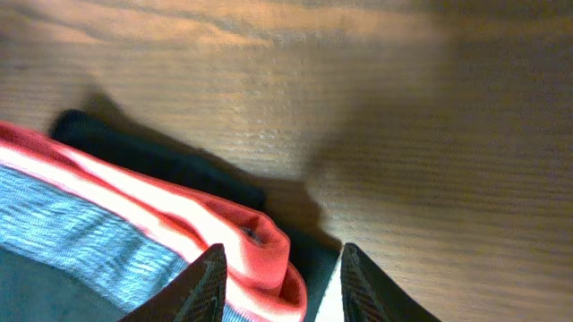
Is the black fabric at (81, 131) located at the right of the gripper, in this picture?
no
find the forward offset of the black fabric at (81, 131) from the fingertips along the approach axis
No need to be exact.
0.09 m forward.
